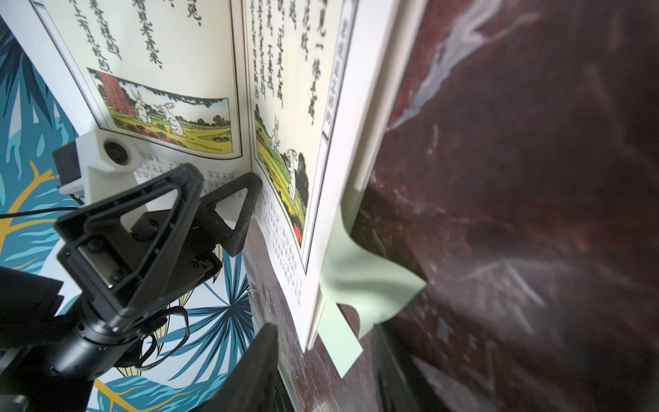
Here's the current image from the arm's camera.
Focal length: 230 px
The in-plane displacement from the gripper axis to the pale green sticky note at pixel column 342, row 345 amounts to 0.010 m to the right and 0.042 m down.
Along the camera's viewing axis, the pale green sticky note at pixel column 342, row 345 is 0.135 m out.
